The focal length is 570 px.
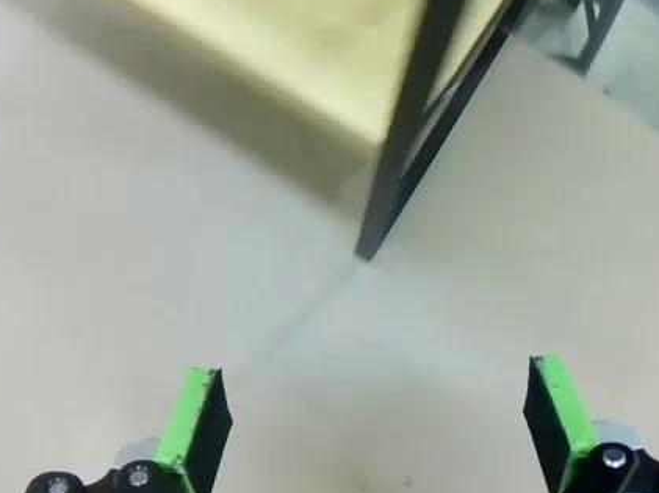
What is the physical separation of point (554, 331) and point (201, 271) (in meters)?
0.228

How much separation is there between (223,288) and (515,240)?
0.189 m

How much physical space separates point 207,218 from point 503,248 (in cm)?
19.1

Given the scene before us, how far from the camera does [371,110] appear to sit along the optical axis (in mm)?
193

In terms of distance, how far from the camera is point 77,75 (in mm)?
374

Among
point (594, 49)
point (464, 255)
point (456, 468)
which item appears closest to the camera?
point (456, 468)

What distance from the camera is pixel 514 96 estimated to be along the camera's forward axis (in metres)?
0.375

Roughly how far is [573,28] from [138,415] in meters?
1.444

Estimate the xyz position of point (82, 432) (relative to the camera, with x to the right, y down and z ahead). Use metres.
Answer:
(-0.158, 0.120, 0.324)

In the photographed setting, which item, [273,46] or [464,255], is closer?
[273,46]

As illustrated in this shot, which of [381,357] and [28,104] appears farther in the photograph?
[28,104]

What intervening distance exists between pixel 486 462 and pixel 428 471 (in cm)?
3.7

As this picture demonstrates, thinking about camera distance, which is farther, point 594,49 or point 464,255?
point 594,49

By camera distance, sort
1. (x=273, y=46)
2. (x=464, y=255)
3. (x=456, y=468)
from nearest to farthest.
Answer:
1. (x=273, y=46)
2. (x=456, y=468)
3. (x=464, y=255)

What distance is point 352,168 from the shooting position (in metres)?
0.362

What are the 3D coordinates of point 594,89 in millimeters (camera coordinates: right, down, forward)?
(198, -116, 379)

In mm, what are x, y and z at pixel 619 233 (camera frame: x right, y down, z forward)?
(200, -7, 355)

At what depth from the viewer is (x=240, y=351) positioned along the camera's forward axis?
1.106 feet

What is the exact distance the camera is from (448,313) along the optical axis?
343mm

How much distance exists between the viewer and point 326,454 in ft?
1.066

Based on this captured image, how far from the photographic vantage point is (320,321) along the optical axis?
34.1 cm

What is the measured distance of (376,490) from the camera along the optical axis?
320mm

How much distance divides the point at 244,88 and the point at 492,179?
0.587 feet
